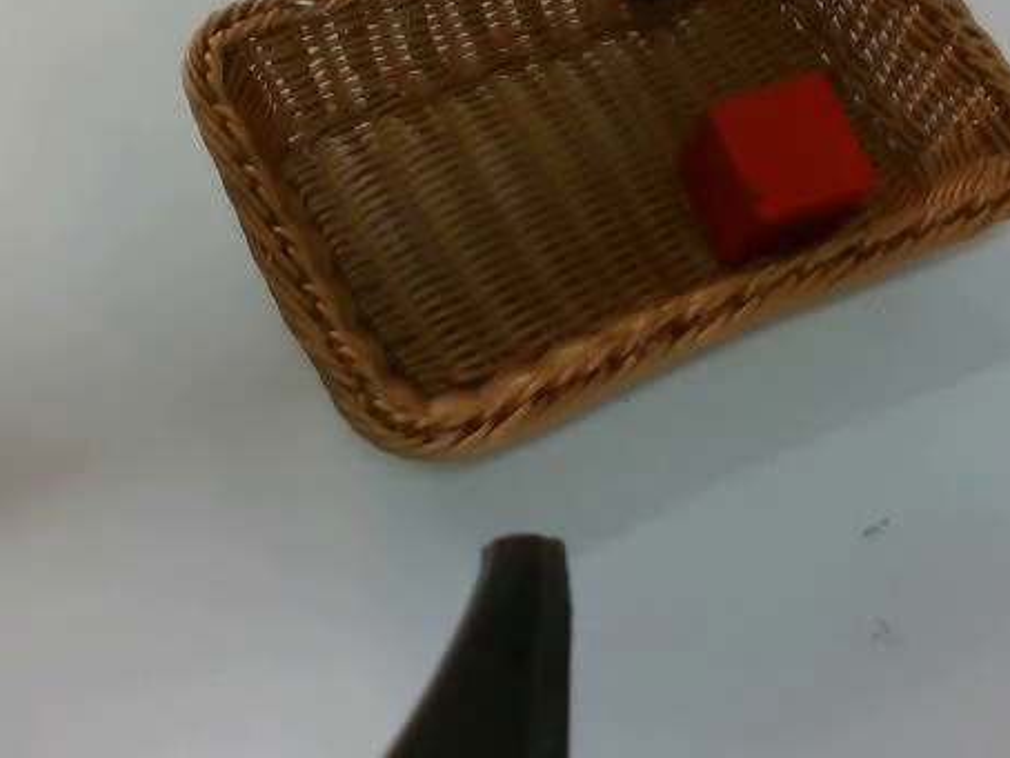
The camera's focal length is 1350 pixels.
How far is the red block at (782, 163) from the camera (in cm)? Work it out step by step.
True size ≈ 6.5 cm
Opposite edges: (693, 199), (856, 134)
Size in pixels = √((856 - 693)² + (199 - 134)²) = 175 px
Distance from the camera = focal length · true size / size in pixels = 1350 · 6.5 / 175 = 50.1 cm
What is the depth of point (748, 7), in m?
0.593
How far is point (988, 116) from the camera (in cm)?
52.7
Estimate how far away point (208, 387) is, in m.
0.490
